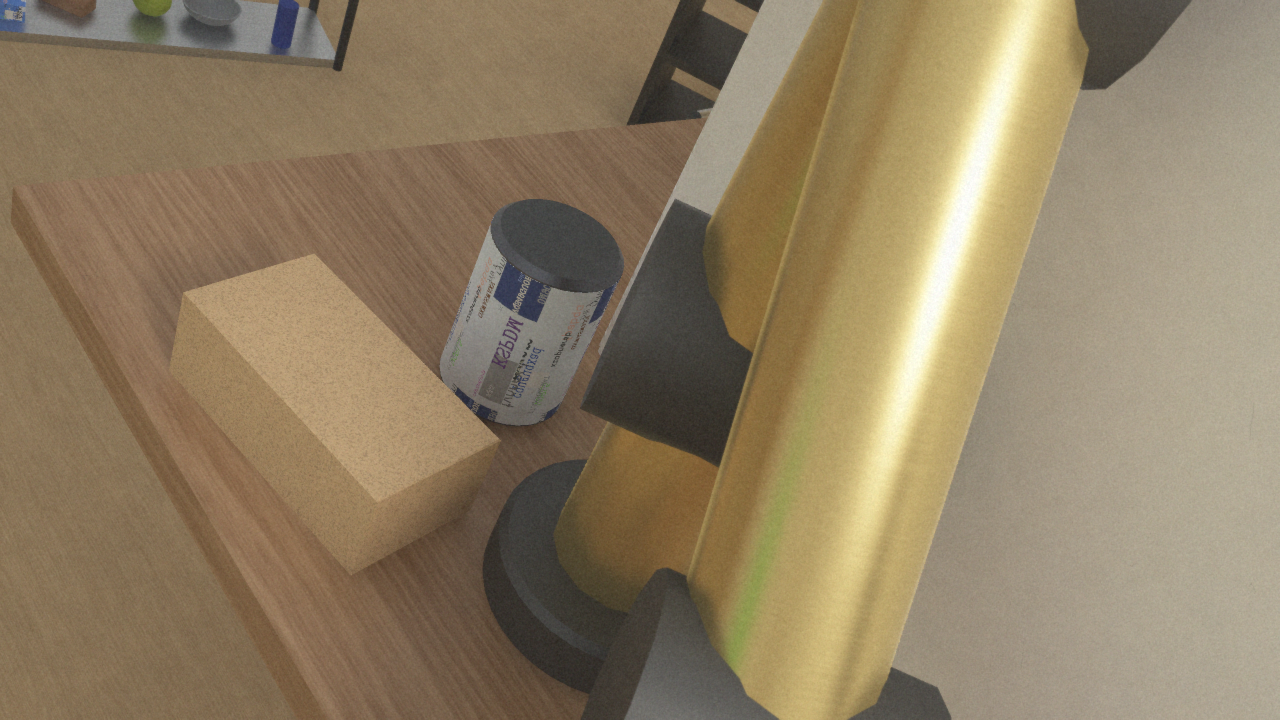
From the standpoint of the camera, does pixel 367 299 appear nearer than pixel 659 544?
No

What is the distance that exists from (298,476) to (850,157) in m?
0.324

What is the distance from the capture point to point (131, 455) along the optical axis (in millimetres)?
1395

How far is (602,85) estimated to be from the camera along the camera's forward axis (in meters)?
2.468

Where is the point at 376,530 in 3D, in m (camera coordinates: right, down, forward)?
(-0.121, 0.078, 0.560)

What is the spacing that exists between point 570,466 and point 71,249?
296 mm

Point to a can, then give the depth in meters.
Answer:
(530, 311), 0.627 meters

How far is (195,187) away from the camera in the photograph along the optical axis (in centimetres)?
73.4

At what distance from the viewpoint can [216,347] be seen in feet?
1.922

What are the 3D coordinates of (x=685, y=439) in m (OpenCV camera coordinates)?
(0.018, 0.032, 0.493)

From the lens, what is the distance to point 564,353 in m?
0.653

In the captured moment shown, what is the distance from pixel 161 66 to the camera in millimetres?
1958

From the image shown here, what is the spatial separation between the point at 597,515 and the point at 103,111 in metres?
1.555

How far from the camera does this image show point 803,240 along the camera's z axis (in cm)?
38.7

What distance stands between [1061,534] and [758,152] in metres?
0.188

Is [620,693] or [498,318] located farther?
[498,318]

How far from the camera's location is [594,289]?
626 mm
